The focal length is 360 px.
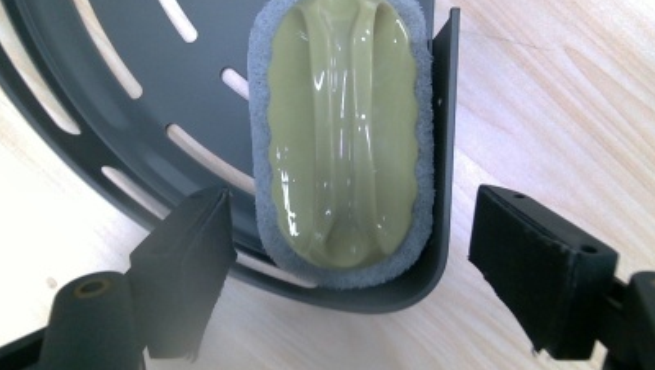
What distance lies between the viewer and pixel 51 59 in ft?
0.584

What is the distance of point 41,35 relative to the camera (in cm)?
17.6

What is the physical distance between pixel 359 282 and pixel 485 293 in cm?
7.4

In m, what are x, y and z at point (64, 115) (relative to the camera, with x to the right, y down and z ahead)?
(-0.139, -0.037, 0.184)

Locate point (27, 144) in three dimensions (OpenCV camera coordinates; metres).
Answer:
(-0.161, -0.021, 0.186)

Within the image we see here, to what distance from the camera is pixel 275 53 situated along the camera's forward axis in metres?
0.148

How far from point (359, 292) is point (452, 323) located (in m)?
0.065

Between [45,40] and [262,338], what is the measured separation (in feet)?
0.626

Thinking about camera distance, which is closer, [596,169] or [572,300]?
[572,300]

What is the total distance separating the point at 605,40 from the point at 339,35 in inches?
5.31

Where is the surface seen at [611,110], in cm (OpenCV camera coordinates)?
(13.9, -3.6, 17.5)

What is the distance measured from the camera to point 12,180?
187mm

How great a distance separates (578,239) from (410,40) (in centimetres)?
10.6

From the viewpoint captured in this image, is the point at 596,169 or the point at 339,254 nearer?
the point at 339,254

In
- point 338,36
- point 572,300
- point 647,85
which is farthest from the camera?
point 647,85

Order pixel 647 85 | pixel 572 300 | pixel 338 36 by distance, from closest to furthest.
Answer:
pixel 572 300
pixel 338 36
pixel 647 85

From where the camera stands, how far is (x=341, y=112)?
0.447 ft

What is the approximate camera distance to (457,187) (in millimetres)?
181

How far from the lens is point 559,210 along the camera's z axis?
0.180 m

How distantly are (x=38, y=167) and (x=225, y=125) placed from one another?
10.5 cm

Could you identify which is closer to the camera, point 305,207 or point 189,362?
point 305,207

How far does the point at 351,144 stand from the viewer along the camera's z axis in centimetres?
13.8

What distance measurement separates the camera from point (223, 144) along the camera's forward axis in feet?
0.595
